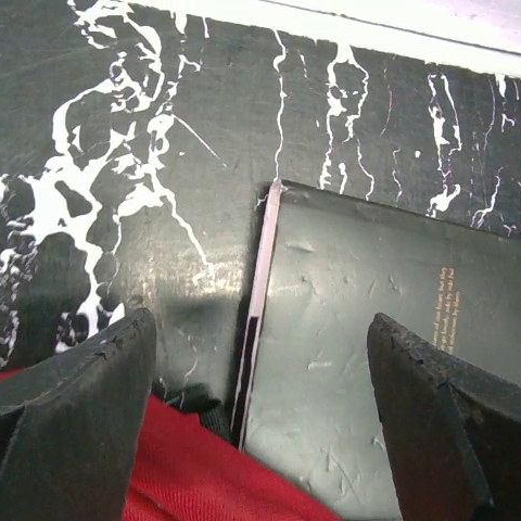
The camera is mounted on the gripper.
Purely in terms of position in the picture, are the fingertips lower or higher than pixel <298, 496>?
Higher.
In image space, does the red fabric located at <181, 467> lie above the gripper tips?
No.
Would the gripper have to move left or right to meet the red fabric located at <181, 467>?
Left.
